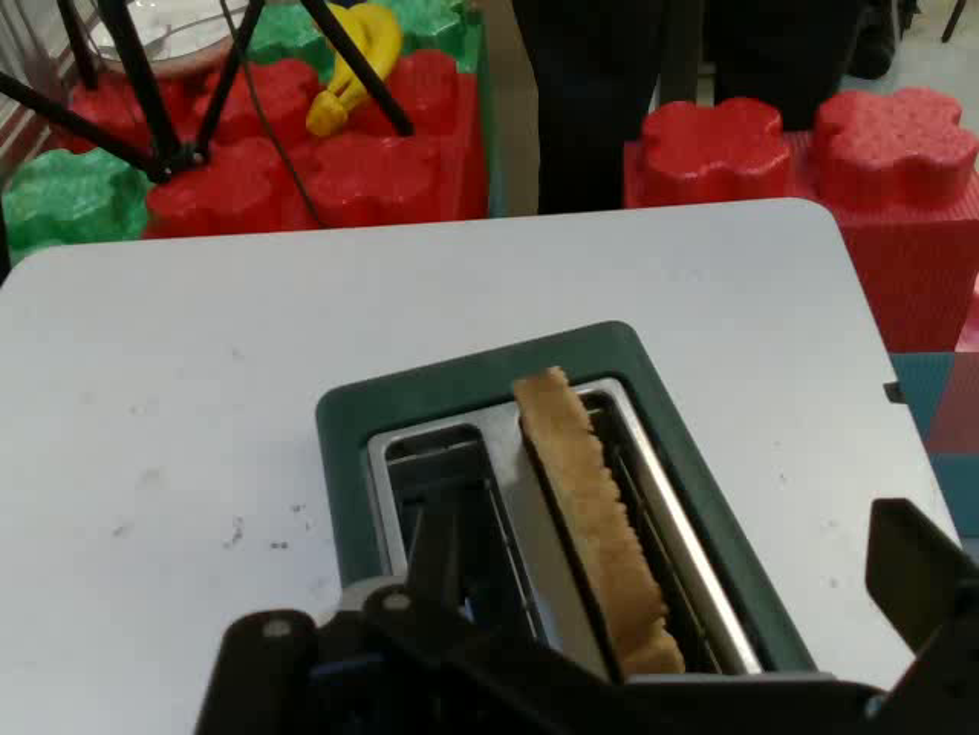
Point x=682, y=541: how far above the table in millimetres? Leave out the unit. 163
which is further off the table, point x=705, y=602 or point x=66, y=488 point x=705, y=602
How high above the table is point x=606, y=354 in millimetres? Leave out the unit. 161
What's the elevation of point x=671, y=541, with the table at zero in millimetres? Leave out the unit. 159
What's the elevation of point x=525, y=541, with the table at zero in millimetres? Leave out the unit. 163
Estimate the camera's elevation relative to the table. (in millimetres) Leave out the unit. 404
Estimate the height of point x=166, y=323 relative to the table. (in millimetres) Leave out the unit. 0
